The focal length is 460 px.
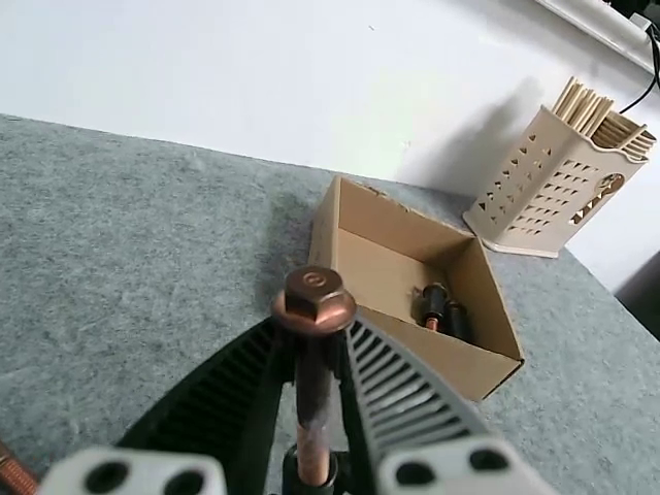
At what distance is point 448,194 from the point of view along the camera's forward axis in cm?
62.1

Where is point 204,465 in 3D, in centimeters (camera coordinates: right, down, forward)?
(-2.0, 3.4, 7.3)

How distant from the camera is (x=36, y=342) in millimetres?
237

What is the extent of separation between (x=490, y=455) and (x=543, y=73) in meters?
0.573

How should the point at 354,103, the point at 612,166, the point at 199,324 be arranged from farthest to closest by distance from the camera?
1. the point at 612,166
2. the point at 354,103
3. the point at 199,324

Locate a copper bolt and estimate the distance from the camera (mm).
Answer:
(309,397), 122 mm

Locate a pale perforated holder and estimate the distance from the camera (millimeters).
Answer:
[552, 186], 505 millimeters

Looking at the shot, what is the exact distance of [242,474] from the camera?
0.078m

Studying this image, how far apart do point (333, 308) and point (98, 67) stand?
34.3 centimetres

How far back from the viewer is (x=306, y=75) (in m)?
0.434

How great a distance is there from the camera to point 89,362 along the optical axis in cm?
24.2

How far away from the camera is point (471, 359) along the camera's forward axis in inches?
12.53

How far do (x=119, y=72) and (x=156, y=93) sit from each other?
3.2 centimetres

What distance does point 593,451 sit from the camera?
36.1 cm

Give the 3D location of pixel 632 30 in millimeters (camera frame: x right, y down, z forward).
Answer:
(326, -234, 500)

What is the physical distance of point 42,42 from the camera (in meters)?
0.335

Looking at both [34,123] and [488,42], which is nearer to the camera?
[34,123]

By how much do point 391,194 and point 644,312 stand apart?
3.170ft

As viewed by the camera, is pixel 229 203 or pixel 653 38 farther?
pixel 653 38
